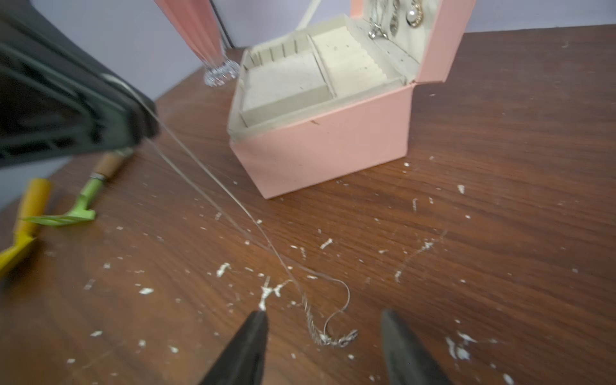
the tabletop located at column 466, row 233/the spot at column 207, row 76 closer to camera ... The tabletop located at column 466, row 233
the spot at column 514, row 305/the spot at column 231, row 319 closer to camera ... The spot at column 514, row 305
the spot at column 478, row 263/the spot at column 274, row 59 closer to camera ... The spot at column 478, row 263
